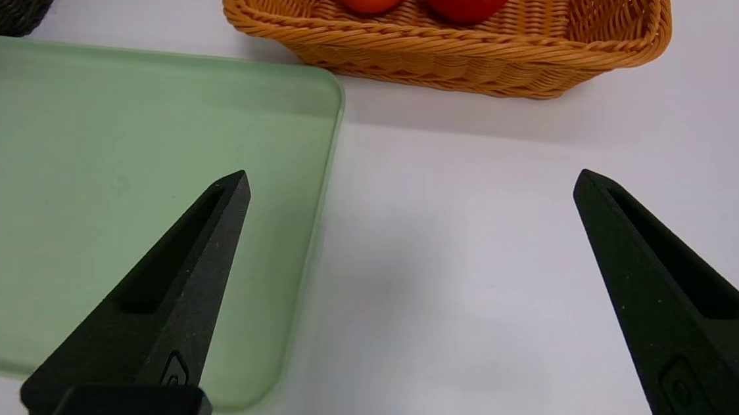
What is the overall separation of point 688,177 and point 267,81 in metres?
0.352

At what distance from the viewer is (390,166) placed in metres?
0.339

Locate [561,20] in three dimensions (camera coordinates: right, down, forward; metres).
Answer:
(0.163, -0.159, 0.359)

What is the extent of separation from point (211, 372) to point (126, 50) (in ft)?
0.977

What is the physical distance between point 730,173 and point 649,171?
0.201ft

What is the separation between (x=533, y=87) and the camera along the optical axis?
32.2cm

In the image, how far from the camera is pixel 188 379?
86 millimetres

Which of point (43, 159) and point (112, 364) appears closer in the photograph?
point (112, 364)

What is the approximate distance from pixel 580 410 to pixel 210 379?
23.5cm

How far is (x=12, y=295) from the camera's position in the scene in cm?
30.5

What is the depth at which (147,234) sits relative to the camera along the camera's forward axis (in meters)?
0.321

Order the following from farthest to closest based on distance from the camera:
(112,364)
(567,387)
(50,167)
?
(50,167)
(567,387)
(112,364)

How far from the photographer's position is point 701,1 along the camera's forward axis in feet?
1.317

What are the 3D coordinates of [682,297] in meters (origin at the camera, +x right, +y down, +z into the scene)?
(0.060, 0.017, 0.081)

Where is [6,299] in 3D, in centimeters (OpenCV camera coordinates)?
(-25.7, 6.6, 30.4)

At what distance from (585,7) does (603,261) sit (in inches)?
12.23

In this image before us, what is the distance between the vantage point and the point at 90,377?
0.215 feet

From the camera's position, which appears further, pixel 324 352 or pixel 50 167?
pixel 50 167

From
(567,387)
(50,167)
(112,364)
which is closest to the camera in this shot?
(112,364)

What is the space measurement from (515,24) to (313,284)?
0.273 metres

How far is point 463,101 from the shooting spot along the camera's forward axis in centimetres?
36.4

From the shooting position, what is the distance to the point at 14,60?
1.309 feet
